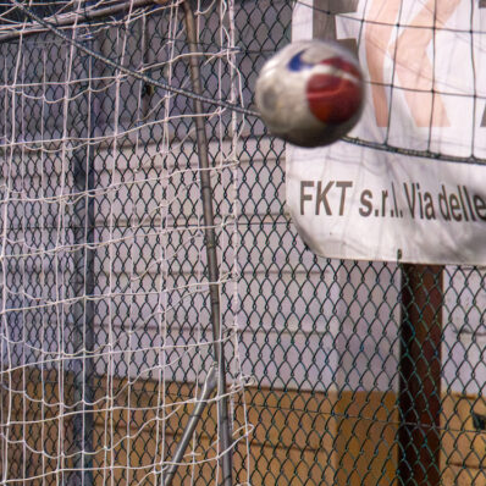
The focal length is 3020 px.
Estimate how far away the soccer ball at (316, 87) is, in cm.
767.6
